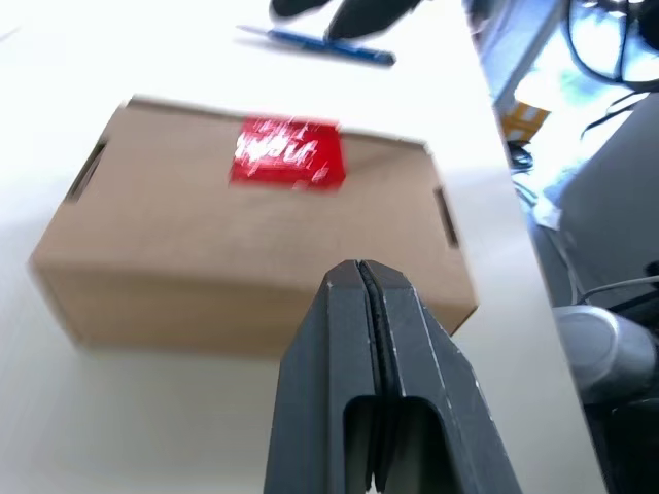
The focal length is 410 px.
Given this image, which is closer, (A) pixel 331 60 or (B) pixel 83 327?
(B) pixel 83 327

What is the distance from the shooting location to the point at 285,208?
16.9 centimetres

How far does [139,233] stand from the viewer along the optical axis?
14.7 centimetres

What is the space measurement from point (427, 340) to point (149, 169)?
0.146m

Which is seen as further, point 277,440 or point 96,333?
point 96,333

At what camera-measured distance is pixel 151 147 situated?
0.584 feet

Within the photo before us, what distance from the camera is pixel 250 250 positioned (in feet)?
0.495

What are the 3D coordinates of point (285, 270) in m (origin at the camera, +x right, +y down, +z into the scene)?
(-0.016, 0.008, 0.148)

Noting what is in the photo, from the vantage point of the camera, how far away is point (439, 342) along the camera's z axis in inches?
2.58

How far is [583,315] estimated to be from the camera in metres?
0.381

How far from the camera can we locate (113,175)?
0.163 m

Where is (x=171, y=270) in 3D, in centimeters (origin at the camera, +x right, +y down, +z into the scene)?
(-5.4, 0.7, 14.0)

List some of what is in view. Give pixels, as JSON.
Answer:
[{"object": "blue cutter", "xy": [315, 43]}]

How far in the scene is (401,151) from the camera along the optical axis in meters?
0.211

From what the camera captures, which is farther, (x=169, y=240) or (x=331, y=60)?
(x=331, y=60)

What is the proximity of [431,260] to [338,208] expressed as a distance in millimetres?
45

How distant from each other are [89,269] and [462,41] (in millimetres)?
487

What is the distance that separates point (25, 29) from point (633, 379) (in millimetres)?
581
